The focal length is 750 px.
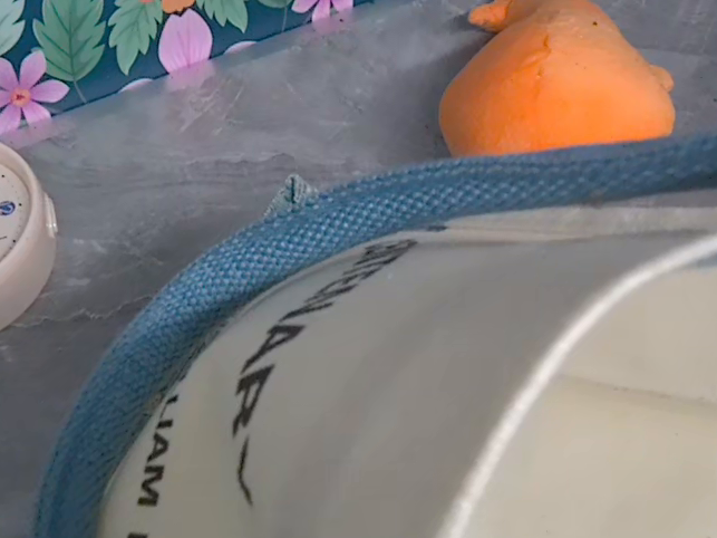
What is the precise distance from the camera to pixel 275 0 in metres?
0.570

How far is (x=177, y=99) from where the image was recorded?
0.534m

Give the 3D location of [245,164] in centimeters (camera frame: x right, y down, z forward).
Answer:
(-7.7, -6.3, 49.8)

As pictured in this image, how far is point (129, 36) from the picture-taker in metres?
0.521

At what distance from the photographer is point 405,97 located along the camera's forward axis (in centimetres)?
54.5

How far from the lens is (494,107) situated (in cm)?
42.3

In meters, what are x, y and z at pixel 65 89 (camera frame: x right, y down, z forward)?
(-0.205, -0.115, 0.518)

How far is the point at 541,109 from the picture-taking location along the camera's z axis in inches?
16.26

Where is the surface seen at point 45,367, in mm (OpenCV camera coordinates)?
(-172, 51, 398)

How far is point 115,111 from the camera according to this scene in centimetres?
52.4

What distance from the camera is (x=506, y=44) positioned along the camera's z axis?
436 mm

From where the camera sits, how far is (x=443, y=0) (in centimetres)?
61.7

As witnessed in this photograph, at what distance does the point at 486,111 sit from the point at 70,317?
25.8cm
